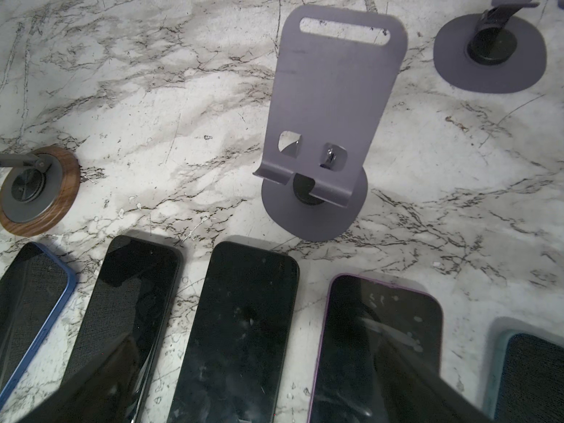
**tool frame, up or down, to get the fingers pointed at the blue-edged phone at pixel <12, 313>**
In gripper coordinates, the vertical direction toward the blue-edged phone at pixel <12, 313> is down.

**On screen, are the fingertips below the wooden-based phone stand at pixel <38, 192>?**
Yes.

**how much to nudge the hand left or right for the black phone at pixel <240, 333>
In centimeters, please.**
For the black phone at pixel <240, 333>: 1.5 centimeters to the left.

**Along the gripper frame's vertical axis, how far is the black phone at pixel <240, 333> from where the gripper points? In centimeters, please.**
The up/down offset of the black phone at pixel <240, 333> from the tool axis, in the gripper's own frame, is 6.6 centimeters down.

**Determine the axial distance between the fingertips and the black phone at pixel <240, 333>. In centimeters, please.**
That'd be 6.1 centimeters.

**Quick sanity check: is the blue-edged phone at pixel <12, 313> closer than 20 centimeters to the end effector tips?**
No.

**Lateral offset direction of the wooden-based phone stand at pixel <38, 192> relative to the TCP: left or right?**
Should be left.

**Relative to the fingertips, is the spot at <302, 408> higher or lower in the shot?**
The spot at <302, 408> is lower in the shot.

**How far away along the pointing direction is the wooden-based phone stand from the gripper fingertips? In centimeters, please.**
The wooden-based phone stand: 16.6 centimeters.

